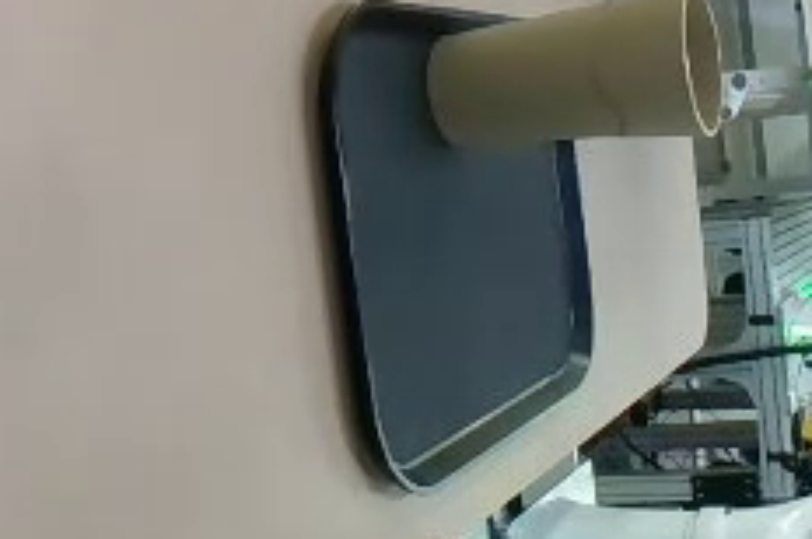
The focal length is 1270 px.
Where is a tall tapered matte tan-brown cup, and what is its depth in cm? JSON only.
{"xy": [617, 68], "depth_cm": 67.2}
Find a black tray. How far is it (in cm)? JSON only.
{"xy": [460, 250], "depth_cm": 75.6}
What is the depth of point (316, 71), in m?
0.614
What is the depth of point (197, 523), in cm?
50.9
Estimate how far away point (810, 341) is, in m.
2.645
